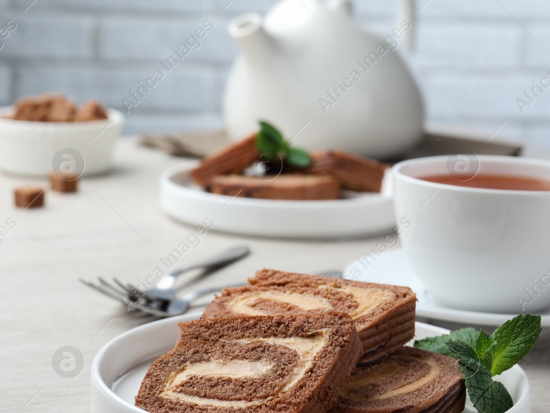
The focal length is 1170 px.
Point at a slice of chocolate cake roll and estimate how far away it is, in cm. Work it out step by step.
Location: (253, 374)
Edge pixels: (138, 392), (360, 353)
Size in pixels = √((360 − 138)² + (392 − 353)²) = 225 px
Actual size ≈ 9.9 cm
Distance from the camera = focal length × actual size / size in pixels = 1170 × 9.9 / 225 = 51.5 cm
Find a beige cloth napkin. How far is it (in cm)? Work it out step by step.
Location: (418, 151)
Edge pixels: (139, 142), (518, 147)
Size in pixels = √((518 − 139)² + (147 − 142)²) = 379 px
Actual size ≈ 38.1 cm
Distance from the camera = focal length × actual size / size in pixels = 1170 × 38.1 / 379 = 117.6 cm
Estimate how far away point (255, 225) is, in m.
0.86
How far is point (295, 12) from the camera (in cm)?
105.8
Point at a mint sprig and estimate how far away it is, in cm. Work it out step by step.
Location: (487, 357)
Edge pixels: (463, 373), (540, 325)
Size in pixels = √((540 − 463)² + (373 − 325)²) = 91 px
Actual size ≈ 4.2 cm
Distance from the camera = focal length × actual size / size in pixels = 1170 × 4.2 / 91 = 54.0 cm
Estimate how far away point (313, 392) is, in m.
0.49
